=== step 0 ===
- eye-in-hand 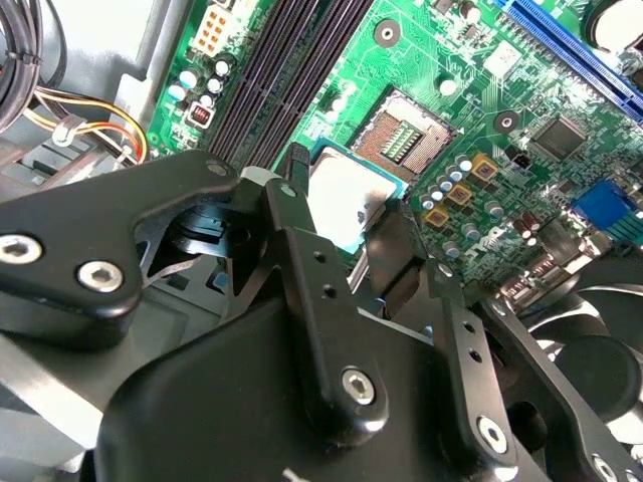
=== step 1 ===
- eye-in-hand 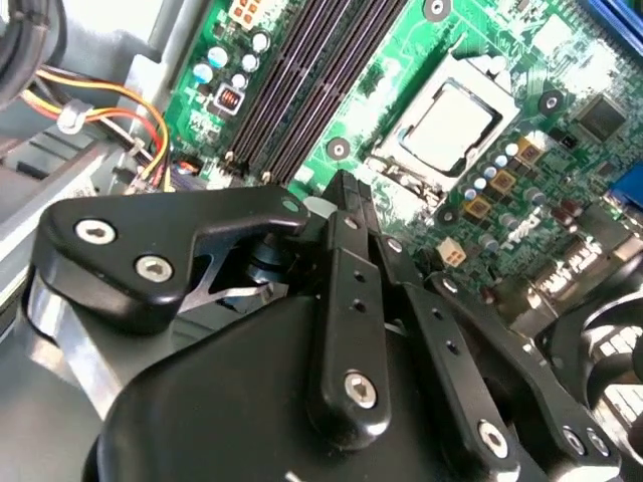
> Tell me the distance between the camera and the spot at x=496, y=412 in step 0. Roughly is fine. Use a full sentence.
The camera is separated from the spot at x=496, y=412 in step 0 by 8 centimetres.
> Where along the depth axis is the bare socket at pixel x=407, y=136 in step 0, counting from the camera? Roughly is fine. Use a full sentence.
The z-distance from the camera to the bare socket at pixel x=407, y=136 in step 0 is 21 centimetres.
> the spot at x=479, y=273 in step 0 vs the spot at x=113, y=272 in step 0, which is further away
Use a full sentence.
Depth comparison of the spot at x=479, y=273 in step 0 and the spot at x=113, y=272 in step 0: the farther is the spot at x=479, y=273 in step 0.
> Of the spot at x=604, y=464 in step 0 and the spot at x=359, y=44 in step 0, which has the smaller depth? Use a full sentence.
Comparing the spot at x=604, y=464 in step 0 and the spot at x=359, y=44 in step 0, the smaller distance from the camera belongs to the spot at x=604, y=464 in step 0.
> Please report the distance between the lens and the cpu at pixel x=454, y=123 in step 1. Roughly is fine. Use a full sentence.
Measured from the camera, the cpu at pixel x=454, y=123 in step 1 is 20 centimetres away.
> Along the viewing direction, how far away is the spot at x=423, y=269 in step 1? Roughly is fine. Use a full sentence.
From where the picture was taken, the spot at x=423, y=269 in step 1 is about 24 centimetres away.
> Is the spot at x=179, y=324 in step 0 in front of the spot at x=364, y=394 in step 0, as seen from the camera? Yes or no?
no
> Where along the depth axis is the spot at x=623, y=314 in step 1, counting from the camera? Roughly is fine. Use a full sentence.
The picture puts the spot at x=623, y=314 in step 1 at a depth of 19 centimetres.
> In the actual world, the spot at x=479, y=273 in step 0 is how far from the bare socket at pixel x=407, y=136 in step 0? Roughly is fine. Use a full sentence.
A straight line from the spot at x=479, y=273 in step 0 to the bare socket at pixel x=407, y=136 in step 0 would be 11 centimetres long.
